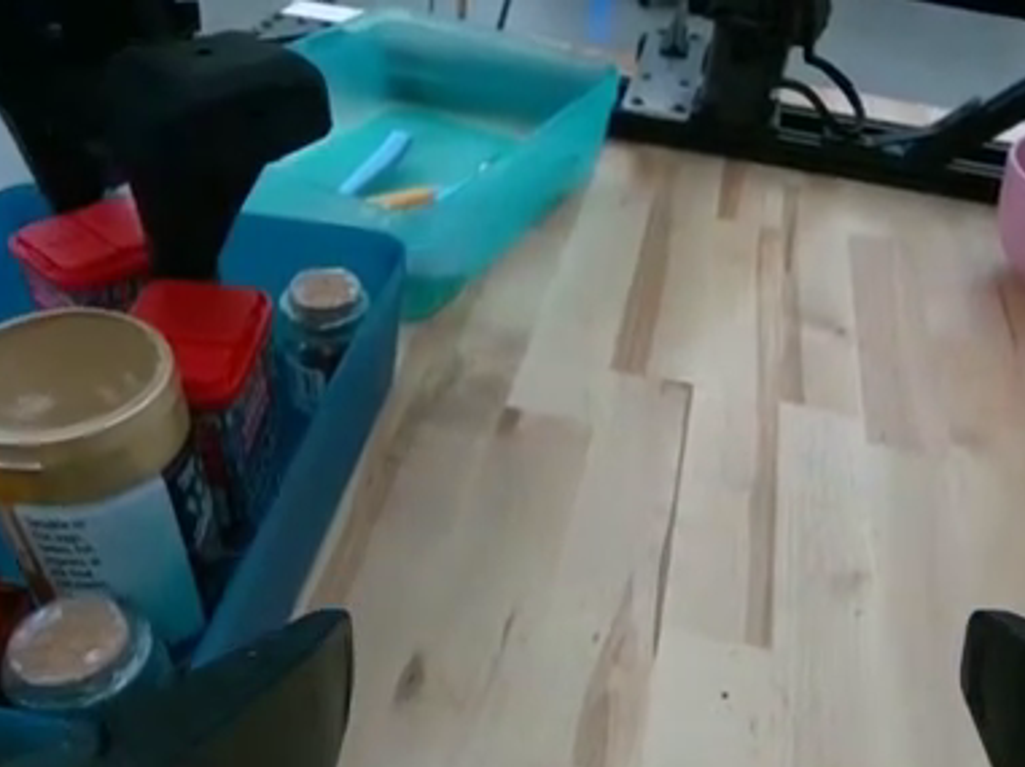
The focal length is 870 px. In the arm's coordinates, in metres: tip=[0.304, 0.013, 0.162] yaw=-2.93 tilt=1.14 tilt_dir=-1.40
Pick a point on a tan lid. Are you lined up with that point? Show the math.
Tan lid: pixel (55, 407)
Spot straight below the gripper: below the image
Gap right in the image ≈ -0.145 m
Gap up in the image ≈ 0.114 m
Image right, in the arm's axes = (cos(yaw), sin(yaw)) = (cos(-2.93), sin(-2.93)) = (-0.978, -0.210)
Image up, in the arm's axes = (-sin(yaw), cos(yaw)) = (0.210, -0.978)
Move = gap right × image right + gap up × image up = -0.145 × (-0.978, -0.210) + 0.114 × (0.210, -0.978) = (0.166, -0.081) m
Goal = tip + move = (0.304, 0.013) + (0.166, -0.081) = (0.470, -0.068) m
Length of the move = √(0.166² + (-0.081)²) = 0.185 m
Lined up (within 0.02 m)? 0.185 ≥ 0.02, so no
